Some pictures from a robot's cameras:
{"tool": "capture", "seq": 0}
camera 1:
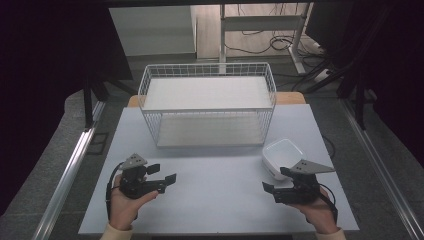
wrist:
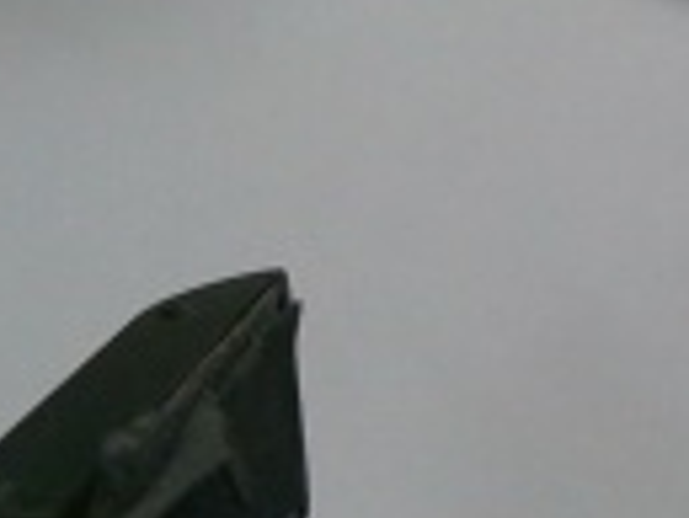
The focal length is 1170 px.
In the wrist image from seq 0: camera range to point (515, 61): 28 cm
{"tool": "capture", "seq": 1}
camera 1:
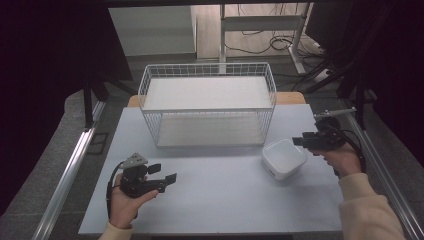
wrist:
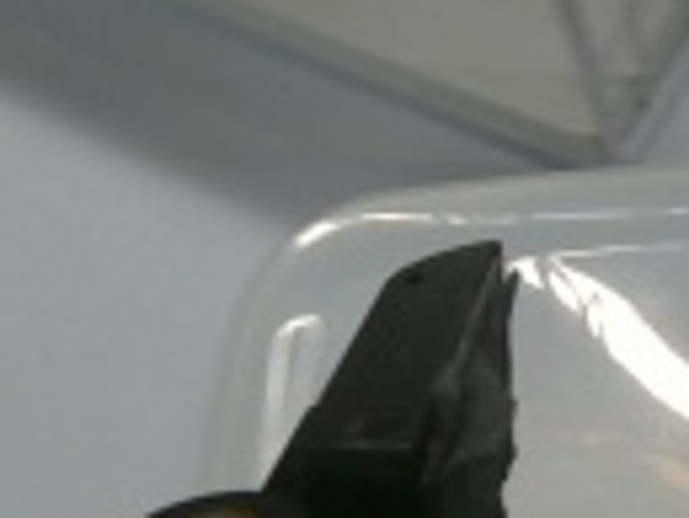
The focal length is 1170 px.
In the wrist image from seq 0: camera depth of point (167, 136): 31 cm
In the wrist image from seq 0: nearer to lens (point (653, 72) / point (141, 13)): point (653, 72)
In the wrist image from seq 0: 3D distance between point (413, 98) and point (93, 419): 22 cm
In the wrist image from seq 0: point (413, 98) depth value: 29 cm
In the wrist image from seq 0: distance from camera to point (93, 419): 8 cm
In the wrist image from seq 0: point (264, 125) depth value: 30 cm
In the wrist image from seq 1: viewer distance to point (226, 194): 31 cm
